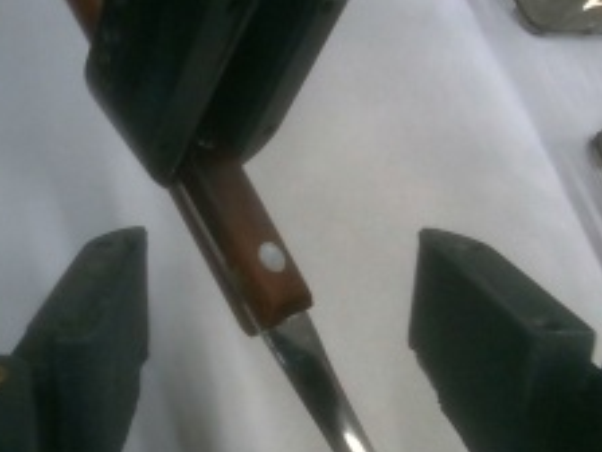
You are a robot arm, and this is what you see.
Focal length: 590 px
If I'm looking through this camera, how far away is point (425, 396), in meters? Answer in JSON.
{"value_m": 0.166}
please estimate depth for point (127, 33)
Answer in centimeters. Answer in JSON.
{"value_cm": 8.9}
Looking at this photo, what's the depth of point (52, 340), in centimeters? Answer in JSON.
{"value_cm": 6.5}
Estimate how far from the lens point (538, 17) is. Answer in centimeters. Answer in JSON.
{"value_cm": 25.8}
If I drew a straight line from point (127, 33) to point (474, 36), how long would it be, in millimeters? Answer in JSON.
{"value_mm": 190}
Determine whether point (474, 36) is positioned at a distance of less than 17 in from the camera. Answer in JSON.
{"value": true}
